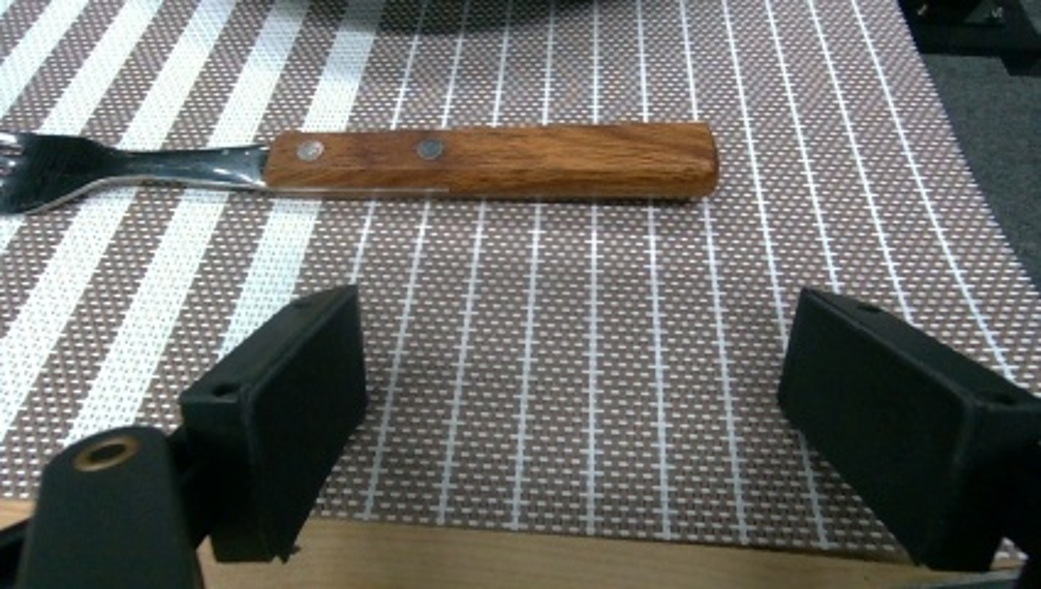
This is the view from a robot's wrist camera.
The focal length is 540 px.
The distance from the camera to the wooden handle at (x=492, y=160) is 11.4 centimetres.
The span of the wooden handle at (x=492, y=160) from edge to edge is 1.5 centimetres.
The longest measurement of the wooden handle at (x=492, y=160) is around 9.7 centimetres.
